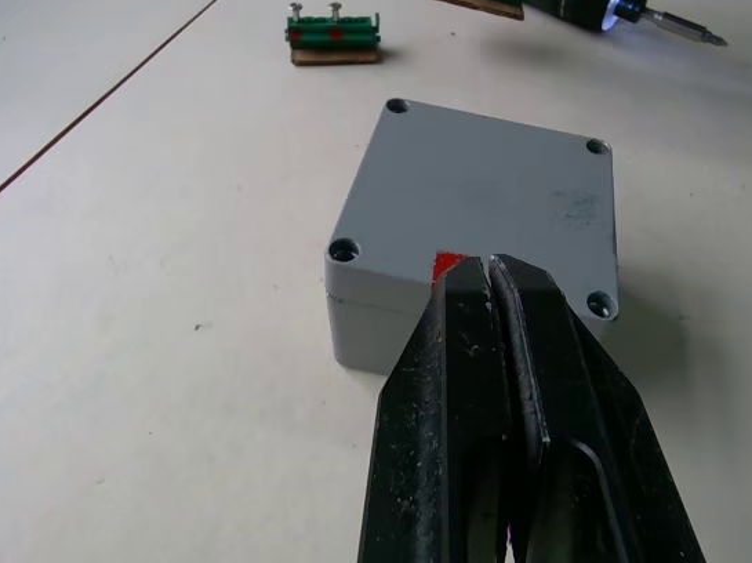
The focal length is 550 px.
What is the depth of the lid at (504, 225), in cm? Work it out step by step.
True size ≈ 7.7 cm
Edge pixels: (347, 194), (614, 248)
Size in pixels = √((614 − 347)² + (248 − 194)²) = 272 px
Depth = focal length × true size ÷ size in pixels = 550 × 7.7 ÷ 272 = 15.6 cm
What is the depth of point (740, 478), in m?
0.172
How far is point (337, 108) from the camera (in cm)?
26.3
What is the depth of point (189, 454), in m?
0.157
